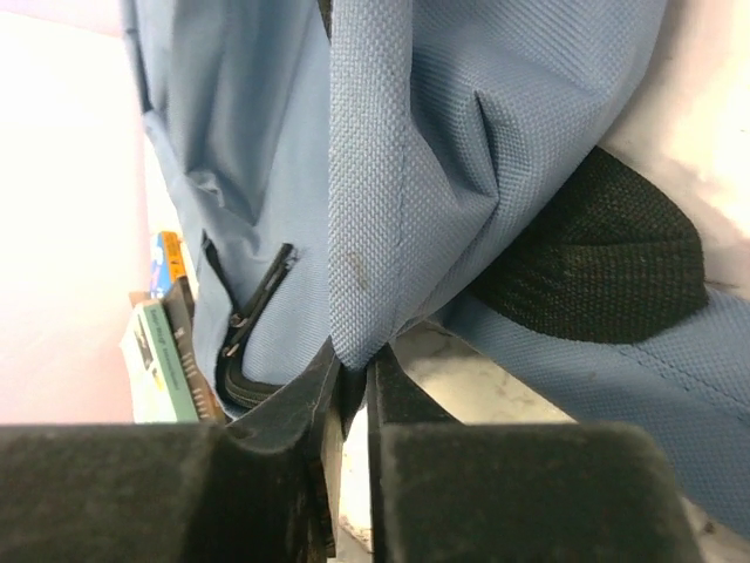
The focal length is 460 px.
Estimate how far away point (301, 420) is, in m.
0.08
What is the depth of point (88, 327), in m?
0.74
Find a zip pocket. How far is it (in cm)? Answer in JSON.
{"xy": [252, 310], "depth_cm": 24.3}
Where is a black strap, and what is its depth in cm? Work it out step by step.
Position in the image: (598, 259)
Edges: (551, 334), (672, 202)
Apparent span = √((672 − 551)² + (334 − 202)²) = 179 px
Actual span ≈ 4.4 cm
Depth = focal length × actual span ÷ apparent span = 460 × 4.4 ÷ 179 = 11.3 cm
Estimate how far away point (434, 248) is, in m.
0.11
